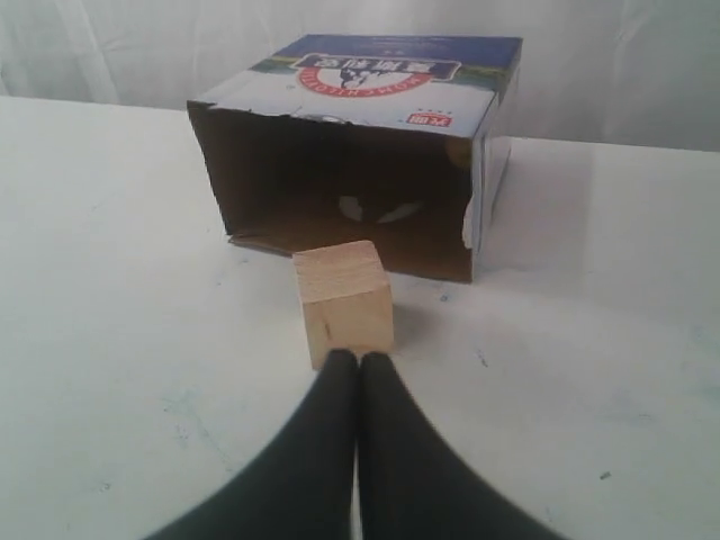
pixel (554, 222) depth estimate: 51.4cm.
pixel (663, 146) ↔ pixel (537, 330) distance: 40.3cm.
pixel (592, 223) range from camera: 50.8cm.
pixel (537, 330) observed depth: 40.4cm.
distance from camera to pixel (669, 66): 62.5cm.
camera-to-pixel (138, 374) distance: 40.0cm.
